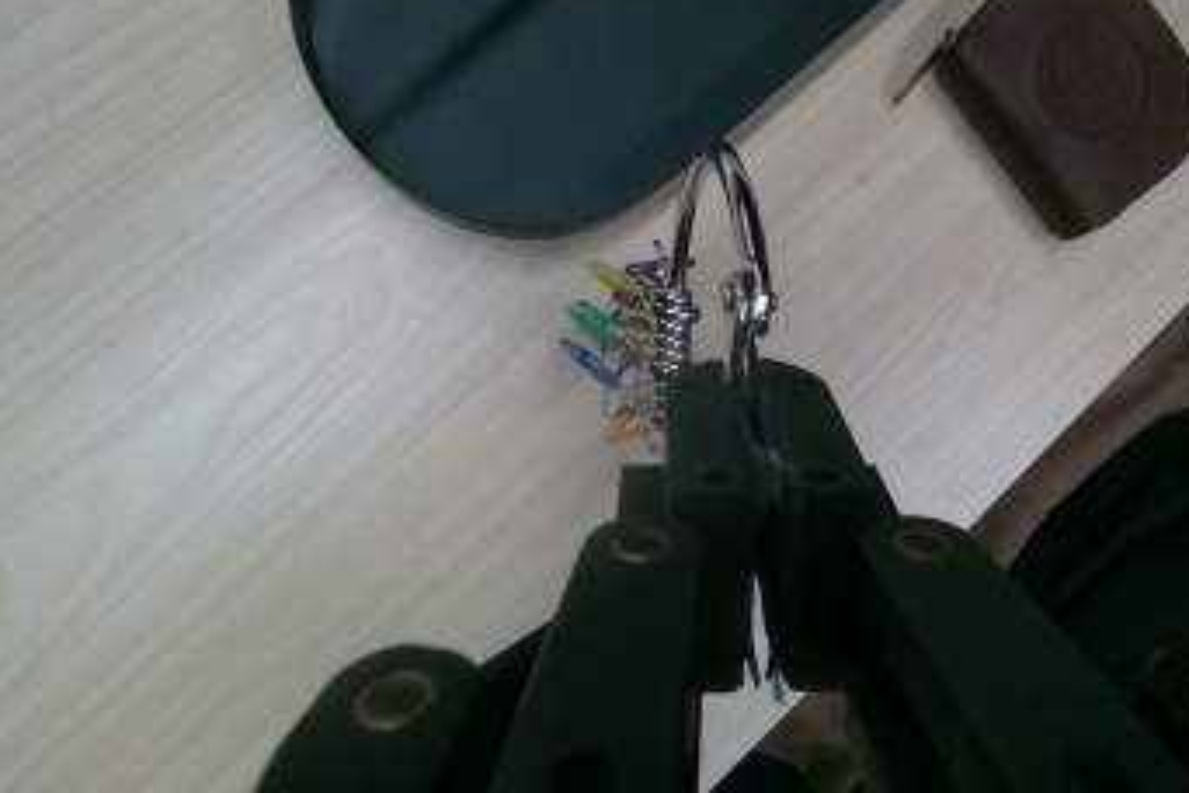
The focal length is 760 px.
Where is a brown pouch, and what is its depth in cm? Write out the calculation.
Pixel: (1069, 78)
Opposite edges: (994, 149), (1163, 21)
Apparent span = √((1163 − 994)² + (149 − 21)²) = 212 px
True span ≈ 8.7 cm
Depth = focal length × true span / apparent span = 760 × 8.7 / 212 = 31.2 cm
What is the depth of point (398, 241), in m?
0.277
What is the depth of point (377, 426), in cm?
27.8
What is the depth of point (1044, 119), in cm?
30.5
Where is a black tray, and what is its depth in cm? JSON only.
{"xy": [530, 81], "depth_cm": 28.2}
